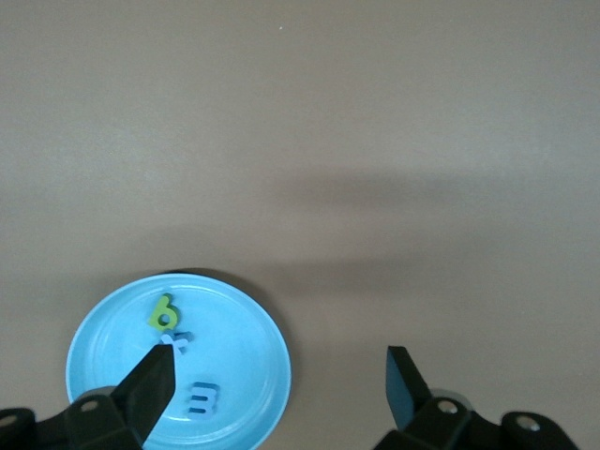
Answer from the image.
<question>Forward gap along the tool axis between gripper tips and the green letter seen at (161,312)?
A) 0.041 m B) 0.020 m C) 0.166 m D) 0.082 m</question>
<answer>C</answer>
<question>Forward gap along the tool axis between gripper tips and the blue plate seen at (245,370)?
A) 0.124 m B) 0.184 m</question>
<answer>B</answer>
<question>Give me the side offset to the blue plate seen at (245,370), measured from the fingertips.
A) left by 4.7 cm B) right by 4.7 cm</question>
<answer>A</answer>
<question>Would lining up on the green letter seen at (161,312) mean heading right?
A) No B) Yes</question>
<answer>A</answer>
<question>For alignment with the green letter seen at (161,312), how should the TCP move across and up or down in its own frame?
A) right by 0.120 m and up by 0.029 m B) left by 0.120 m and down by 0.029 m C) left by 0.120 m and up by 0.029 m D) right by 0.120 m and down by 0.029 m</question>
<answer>B</answer>
